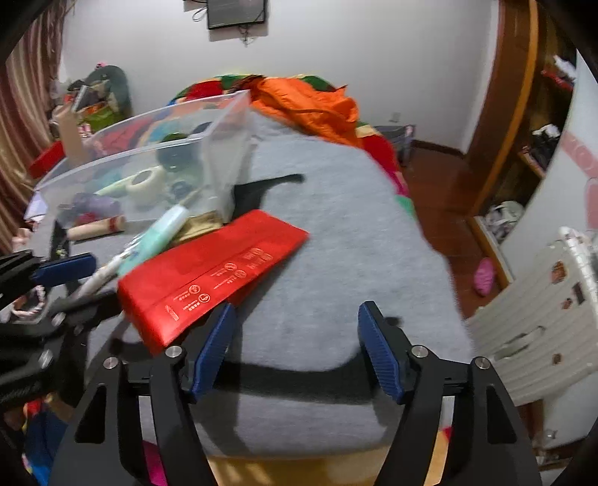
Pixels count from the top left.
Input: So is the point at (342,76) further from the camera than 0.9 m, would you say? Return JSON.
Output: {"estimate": true}
